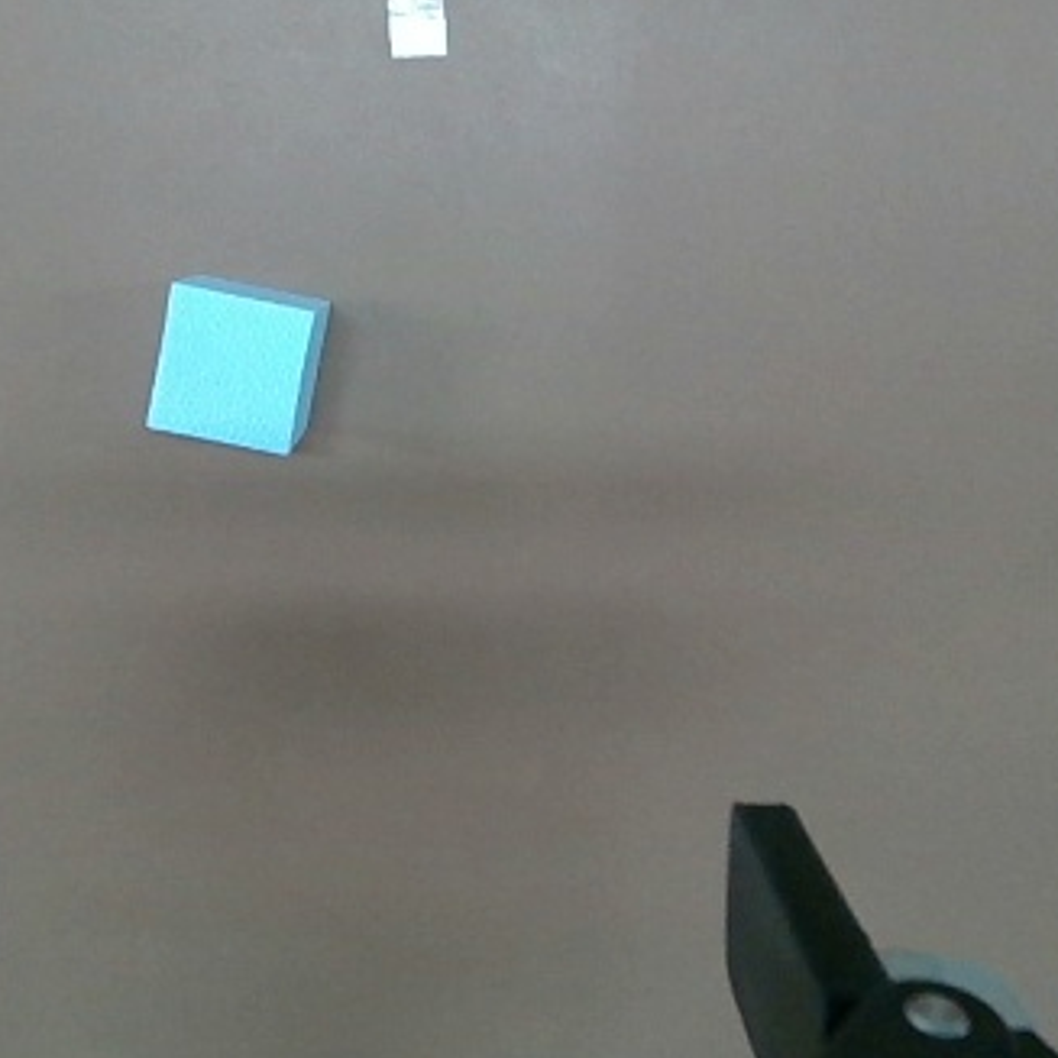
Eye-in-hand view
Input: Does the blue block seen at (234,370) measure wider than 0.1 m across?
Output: No
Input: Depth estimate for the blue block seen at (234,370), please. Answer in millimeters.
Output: 511 mm
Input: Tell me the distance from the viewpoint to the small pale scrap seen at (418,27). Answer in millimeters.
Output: 550 mm
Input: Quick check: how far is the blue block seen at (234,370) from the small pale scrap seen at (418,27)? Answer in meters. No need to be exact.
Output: 0.17 m
